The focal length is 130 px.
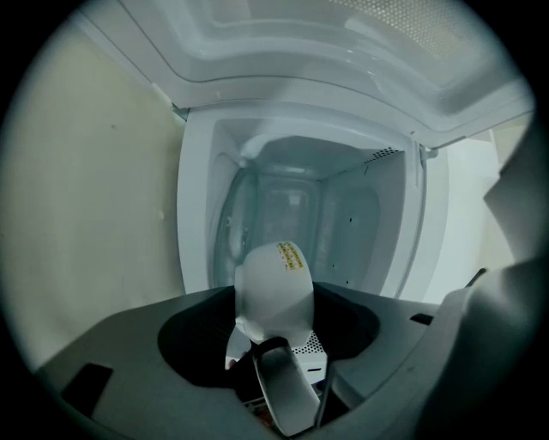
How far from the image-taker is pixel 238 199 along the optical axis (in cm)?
16.3

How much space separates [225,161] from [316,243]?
30.3cm

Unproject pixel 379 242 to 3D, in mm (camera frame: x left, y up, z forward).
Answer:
(-116, -25, 118)

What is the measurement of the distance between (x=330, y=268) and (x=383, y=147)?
0.255m

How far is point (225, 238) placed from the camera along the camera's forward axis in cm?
13.4

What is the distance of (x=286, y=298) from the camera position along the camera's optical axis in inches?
2.88

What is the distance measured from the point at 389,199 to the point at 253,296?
0.153m

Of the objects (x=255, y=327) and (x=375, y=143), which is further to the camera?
(x=375, y=143)

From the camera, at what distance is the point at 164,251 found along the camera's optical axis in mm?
101

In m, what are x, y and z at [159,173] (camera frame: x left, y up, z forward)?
(0.100, 0.041, 0.088)

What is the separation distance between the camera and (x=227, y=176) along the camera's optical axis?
0.130 meters

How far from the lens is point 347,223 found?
214 mm

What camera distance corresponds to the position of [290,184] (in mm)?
334

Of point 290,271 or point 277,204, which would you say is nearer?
point 290,271

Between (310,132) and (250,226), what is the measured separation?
21.1 centimetres

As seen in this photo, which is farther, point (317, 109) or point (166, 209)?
point (166, 209)

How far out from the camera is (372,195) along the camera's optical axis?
0.449 feet
